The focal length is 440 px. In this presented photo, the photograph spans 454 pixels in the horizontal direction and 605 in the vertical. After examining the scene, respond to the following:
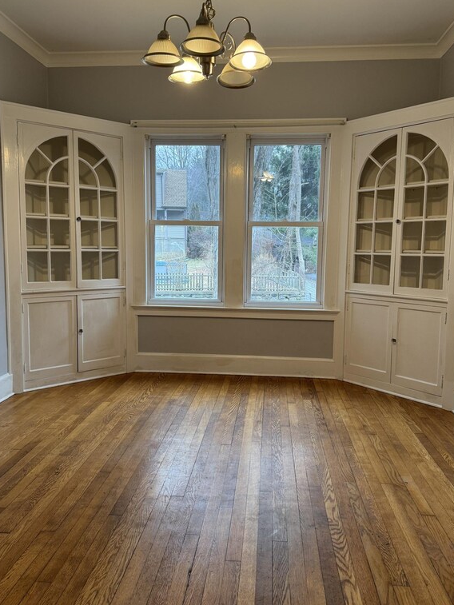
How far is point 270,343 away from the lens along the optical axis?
15.0ft

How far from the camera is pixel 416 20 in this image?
11.7 ft

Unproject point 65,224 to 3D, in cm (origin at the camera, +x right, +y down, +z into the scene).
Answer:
(-154, -75, 424)

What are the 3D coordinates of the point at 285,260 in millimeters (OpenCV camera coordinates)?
(613, -442, 4568)

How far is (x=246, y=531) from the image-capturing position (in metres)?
2.10

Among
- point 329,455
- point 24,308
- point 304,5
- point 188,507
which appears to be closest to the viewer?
point 188,507

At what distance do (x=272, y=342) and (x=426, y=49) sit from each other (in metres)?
3.13

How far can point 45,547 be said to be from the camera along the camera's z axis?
199 centimetres

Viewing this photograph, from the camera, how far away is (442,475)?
261 centimetres

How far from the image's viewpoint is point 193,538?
2.05 metres

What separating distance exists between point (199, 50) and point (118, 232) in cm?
258

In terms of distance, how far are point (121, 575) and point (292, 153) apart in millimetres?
3855

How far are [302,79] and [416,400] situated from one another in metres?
3.20

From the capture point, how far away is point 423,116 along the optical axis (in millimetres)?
3682

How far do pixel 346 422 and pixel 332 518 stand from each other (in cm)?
127

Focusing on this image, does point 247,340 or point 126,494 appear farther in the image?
point 247,340

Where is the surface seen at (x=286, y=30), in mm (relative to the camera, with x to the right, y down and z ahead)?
(522, -2383, 3809)

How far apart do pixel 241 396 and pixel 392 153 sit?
2630 mm

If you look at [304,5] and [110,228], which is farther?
[110,228]

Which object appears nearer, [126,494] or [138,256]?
[126,494]

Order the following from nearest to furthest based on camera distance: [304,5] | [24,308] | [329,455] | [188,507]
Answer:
[188,507] → [329,455] → [304,5] → [24,308]

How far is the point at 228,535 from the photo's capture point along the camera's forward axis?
207cm

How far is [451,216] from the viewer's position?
3.62 m
